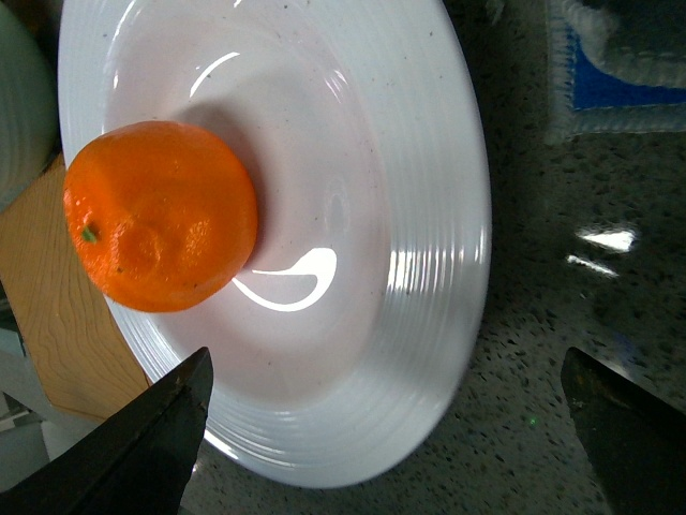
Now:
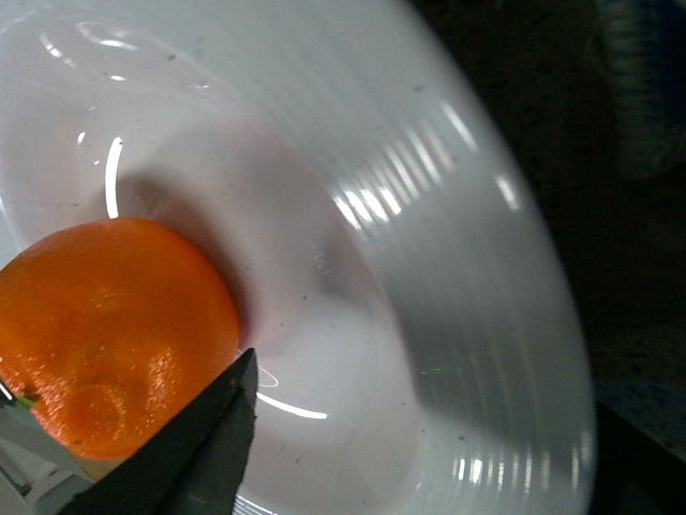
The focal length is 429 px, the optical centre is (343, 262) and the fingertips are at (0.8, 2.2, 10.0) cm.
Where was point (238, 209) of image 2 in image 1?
[285, 141]
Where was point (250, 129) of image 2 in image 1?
[316, 77]
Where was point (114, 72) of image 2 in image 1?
[231, 17]
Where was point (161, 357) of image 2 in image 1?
[200, 226]
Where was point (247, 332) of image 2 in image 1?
[260, 245]
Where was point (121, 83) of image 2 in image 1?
[233, 27]
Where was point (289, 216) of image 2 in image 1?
[324, 152]
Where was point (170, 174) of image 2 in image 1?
[241, 106]
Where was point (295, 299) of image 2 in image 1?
[308, 220]
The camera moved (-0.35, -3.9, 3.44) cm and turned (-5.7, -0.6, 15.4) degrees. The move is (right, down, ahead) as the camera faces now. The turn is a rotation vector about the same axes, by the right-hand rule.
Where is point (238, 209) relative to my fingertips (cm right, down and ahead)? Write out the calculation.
Match in image 1: (285, 141)
Lens distortion: small
With the camera's turn undone = (285, 141) rotated by (5.7, 0.6, -15.4) degrees = (251, 114)
Shift in y = 114 - 209 = -95 px
Pixels from centre = 114 - 262 = -148 px
Depth = (focal length × move down - pixels from centre × move ahead) / shift = (429 × (-3.9) - (-148) × 3.44) / (-95) = (-1673.1 - (-509.12)) / (-95) = -1163.98 / (-95) = 12.3 cm
Right of the camera = (x - centre x) × depth / focal length = (238 - 343) × 12.3 / 429 = -3.0 cm
Down from the camera = (y - centre y) × depth / focal length = (209 - 262) × 12.3 / 429 = -1.5 cm
From the fingertips = (right, down, depth) - fingertips = (-3.0, -1.5, 12.3) - (0.8, 2.2, 10.0) = (-3.8, -3.7, 2.3) cm
Would closing now pinch that exact spot? no
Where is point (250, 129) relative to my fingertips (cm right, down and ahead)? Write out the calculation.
Match in image 1: (316, 77)
Lens distortion: small
With the camera's turn undone = (316, 77) rotated by (5.7, 0.6, -15.4) degrees = (263, 39)
Shift in y = 39 - 129 = -90 px
Pixels from centre = 39 - 262 = -223 px
Depth = (focal length × move down - pixels from centre × move ahead) / shift = (429 × (-3.9) - (-223) × 3.44) / (-90) = (-1673.1 - (-767.12)) / (-90) = -905.98 / (-90) = 10.1 cm
Right of the camera = (x - centre x) × depth / focal length = (250 - 343) × 10.1 / 429 = -2.2 cm
Down from the camera = (y - centre y) × depth / focal length = (129 - 262) × 10.1 / 429 = -3.1 cm
From the fingertips = (right, down, depth) - fingertips = (-2.2, -3.1, 10.1) - (0.8, 2.2, 10.0) = (-3.0, -5.3, 0.1) cm
Would closing now pinch that exact spot? no
